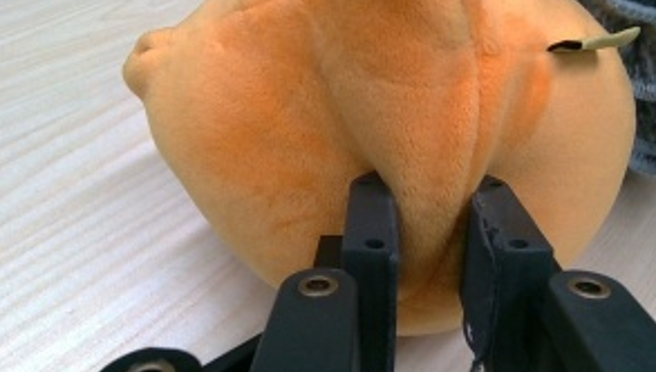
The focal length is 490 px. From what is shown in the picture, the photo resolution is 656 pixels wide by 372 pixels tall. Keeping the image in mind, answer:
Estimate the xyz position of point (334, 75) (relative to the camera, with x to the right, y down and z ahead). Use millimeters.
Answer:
(1, -21, 93)

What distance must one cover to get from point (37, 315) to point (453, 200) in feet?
0.466

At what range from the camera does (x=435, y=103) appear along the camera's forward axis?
0.287 ft

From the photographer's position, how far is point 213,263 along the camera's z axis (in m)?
0.179

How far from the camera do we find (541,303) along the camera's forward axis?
72 mm

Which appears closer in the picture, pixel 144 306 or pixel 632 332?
pixel 632 332

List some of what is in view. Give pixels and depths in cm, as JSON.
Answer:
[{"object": "small dark-tipped stick", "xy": [596, 43], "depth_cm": 9.7}, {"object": "orange plush", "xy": [404, 102], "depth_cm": 8.8}]

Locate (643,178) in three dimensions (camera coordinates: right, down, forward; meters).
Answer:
(0.150, -0.004, 0.215)

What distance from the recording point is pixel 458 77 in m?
0.086

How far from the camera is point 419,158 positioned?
0.090m

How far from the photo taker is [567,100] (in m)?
0.097

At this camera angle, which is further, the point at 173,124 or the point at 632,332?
the point at 173,124

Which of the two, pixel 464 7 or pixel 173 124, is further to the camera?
pixel 173 124

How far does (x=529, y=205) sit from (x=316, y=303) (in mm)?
66

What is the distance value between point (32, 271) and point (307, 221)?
116 millimetres

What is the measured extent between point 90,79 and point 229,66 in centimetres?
15.8

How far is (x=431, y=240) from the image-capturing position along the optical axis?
0.311 ft

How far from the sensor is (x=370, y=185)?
97mm
